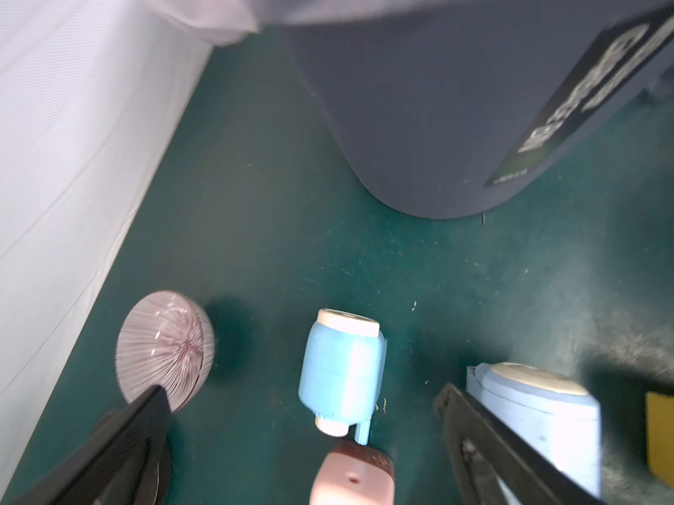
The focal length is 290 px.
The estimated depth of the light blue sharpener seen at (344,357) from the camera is 20.2 cm.
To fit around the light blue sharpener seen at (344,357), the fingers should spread 6.0 cm.
